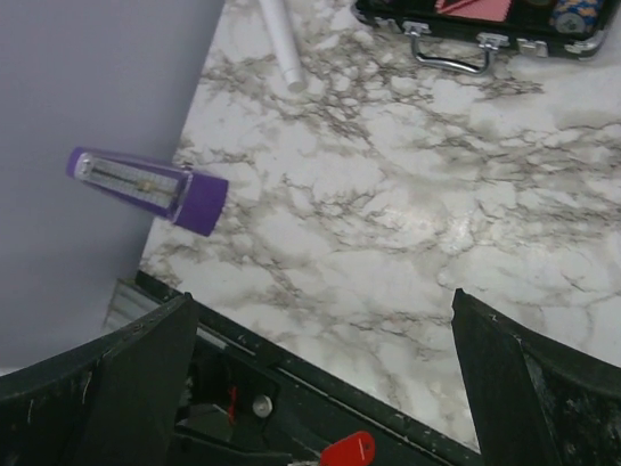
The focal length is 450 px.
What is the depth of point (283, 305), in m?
0.597
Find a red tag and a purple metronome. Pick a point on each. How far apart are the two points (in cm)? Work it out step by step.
Red tag: at (350, 455), depth: about 29.3 cm
Purple metronome: at (187, 197), depth: about 63.3 cm
Offset across the image: about 30.5 cm
Depth offset = 63.3 - 29.3 = 34.0 cm
Total distance = sqrt(offset across the image^2 + depth offset^2) = sqrt(30.5^2 + 34.0^2) = 45.7 cm
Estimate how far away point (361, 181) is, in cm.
56.4
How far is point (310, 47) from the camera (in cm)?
64.0
